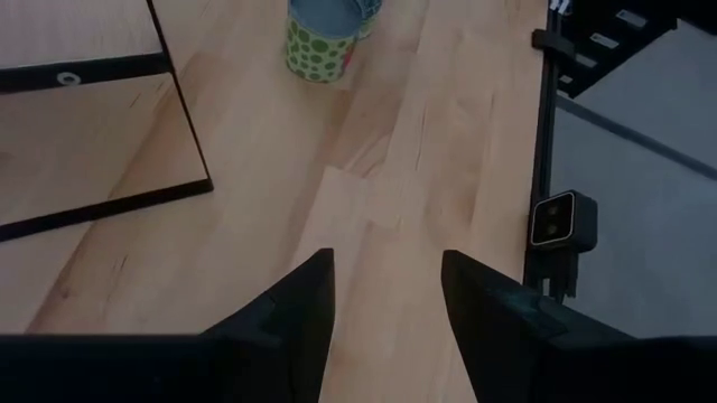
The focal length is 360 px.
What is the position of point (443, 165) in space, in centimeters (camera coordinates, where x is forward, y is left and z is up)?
(33.9, -7.7, 3.8)

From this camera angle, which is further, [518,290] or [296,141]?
[296,141]

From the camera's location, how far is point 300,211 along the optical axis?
0.289 metres

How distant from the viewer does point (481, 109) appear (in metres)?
0.374

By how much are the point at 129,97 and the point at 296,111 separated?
130 millimetres

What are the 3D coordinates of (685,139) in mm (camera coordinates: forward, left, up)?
(1794, -1622, 330)

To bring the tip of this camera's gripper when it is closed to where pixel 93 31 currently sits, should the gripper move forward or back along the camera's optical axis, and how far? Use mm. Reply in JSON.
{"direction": "forward", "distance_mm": 27}

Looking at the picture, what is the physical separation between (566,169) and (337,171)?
4.914 feet

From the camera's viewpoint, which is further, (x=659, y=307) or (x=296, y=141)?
(x=659, y=307)

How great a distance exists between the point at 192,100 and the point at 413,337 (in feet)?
0.853

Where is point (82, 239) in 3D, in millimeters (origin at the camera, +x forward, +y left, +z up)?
(242, 188, -23)

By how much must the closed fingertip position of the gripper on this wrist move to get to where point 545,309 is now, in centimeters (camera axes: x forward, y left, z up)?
(-4.1, -2.5, -0.1)

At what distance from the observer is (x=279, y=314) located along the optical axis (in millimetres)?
65

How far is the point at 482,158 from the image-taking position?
0.354 m

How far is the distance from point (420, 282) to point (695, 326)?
176.5cm

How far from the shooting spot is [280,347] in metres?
0.054

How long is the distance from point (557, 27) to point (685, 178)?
1793mm

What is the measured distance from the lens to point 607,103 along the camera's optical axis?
5.662 feet

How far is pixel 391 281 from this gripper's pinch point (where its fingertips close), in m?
0.186

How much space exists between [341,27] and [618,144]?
71.58 inches

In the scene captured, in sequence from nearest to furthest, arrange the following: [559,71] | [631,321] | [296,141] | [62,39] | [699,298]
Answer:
1. [62,39]
2. [296,141]
3. [559,71]
4. [631,321]
5. [699,298]

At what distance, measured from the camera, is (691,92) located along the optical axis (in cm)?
193.4

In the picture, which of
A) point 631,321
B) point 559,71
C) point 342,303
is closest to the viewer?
point 342,303

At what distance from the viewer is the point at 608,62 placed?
60.7 centimetres

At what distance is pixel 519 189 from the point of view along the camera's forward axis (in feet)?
1.162

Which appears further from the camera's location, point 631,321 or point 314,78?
point 631,321

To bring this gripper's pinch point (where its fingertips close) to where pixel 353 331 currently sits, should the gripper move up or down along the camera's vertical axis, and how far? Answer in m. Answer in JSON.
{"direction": "down", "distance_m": 0.075}
